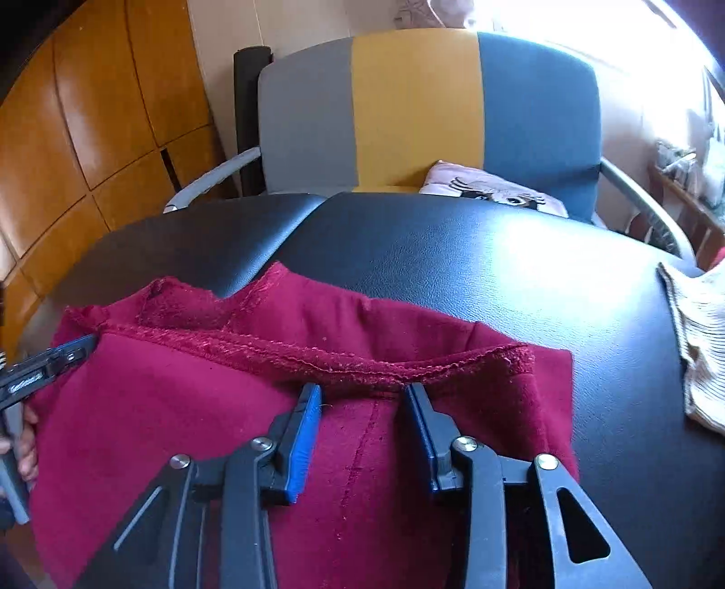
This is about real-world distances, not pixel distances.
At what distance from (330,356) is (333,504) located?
0.066m

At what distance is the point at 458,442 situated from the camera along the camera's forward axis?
7.6 centimetres

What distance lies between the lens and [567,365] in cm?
11.1

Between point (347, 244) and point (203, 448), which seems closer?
point (203, 448)

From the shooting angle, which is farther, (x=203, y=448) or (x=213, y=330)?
(x=213, y=330)

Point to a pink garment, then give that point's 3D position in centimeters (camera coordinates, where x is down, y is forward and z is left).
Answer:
(317, 438), at (5.1, 10.6, 1.9)

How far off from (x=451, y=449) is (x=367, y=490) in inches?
1.48

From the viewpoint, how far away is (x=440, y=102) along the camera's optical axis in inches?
22.69

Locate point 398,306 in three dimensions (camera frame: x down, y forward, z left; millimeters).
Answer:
(-5, 152, -20)

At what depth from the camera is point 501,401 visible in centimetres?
10.0

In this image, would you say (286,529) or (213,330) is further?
(213,330)

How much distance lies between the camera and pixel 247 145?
888 millimetres

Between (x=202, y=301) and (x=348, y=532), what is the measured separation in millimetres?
170

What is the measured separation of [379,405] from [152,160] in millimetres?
1341

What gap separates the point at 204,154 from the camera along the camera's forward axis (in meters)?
1.061

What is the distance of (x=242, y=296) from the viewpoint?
0.538 ft

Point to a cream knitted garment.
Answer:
[698, 335]

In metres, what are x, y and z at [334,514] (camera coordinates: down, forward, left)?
(0.072, 0.082, 0.010)

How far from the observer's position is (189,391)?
11.9 cm
